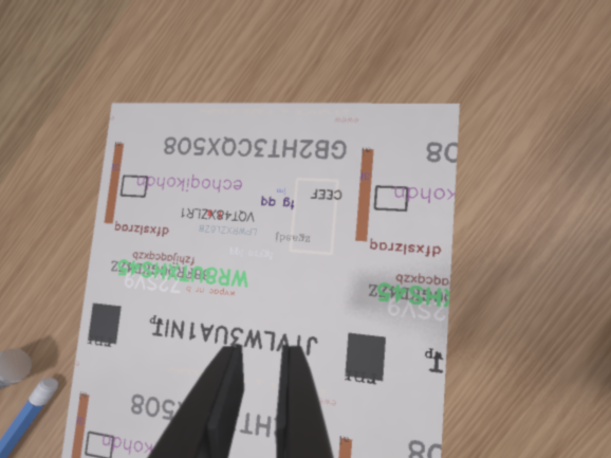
Is the gripper currently to the right of the pencil, so that it must move left? (yes/no) Answer: Yes
Say which of the sheet of paper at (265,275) and the surface at (288,16) is closer to the gripper's fingertips. Answer: sheet of paper
To aim straight at the pencil, how far up or down in the gripper frame should the gripper travel? I need it in metres. Count up as positive. Answer: -0.089
Which way to the surface at (225,293) from the tool tip, left or right? Answer: left
What's the remaining forward stroke to the pencil? I need it in metres. Answer: 0.057
How far must you still advance to be level with the surface at (225,293)? I need it in metres. Answer: 0.076
side-to-side offset of the surface at (112,298) from fingertips
I need it in metres. Count left as positive. Answer: 0.100
how far forward must the claw go to be level with the surface at (112,298)
I need it in metres. Answer: 0.085
